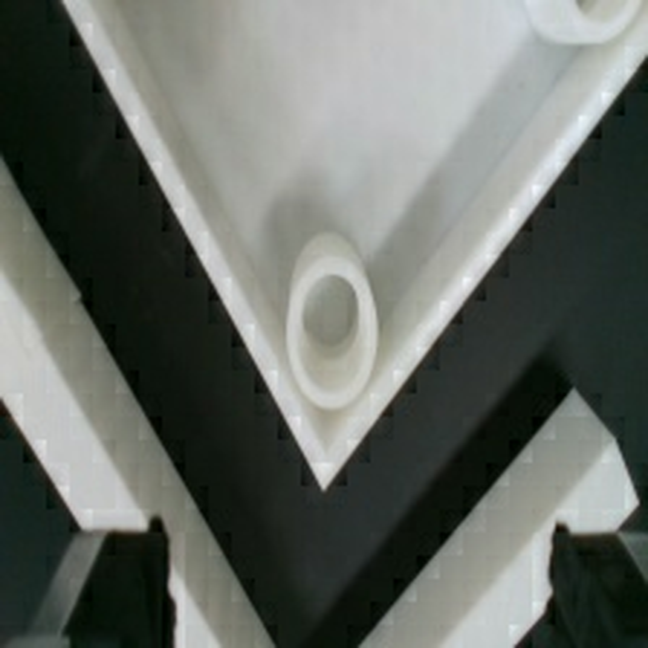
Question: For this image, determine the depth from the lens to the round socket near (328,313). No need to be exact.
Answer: 0.20 m

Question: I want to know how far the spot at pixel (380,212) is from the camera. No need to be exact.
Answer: 0.20 m

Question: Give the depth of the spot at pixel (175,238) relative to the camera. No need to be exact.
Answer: 0.20 m

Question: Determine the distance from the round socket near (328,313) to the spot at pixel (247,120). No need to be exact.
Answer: 0.06 m

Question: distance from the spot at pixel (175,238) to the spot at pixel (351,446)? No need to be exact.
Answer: 0.09 m

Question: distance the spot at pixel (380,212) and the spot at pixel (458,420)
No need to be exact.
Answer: 0.07 m

